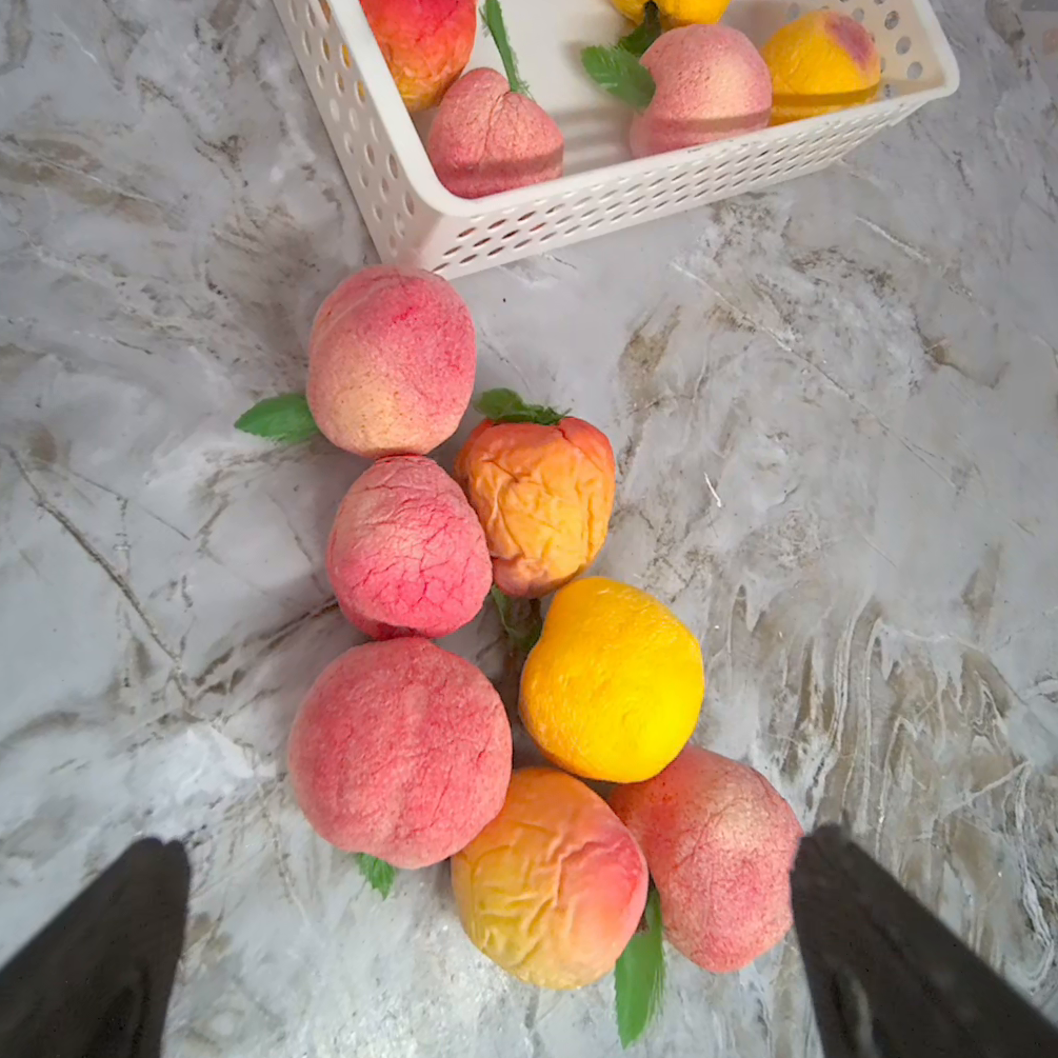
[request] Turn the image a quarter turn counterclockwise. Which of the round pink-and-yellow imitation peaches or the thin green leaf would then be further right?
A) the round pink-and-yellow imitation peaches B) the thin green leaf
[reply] B
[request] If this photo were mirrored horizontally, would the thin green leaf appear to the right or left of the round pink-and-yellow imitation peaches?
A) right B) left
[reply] B
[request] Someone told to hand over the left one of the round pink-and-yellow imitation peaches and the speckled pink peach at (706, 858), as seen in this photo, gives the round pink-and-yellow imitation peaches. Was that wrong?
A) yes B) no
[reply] B
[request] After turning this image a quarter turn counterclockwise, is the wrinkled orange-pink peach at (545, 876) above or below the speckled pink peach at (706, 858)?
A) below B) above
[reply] A
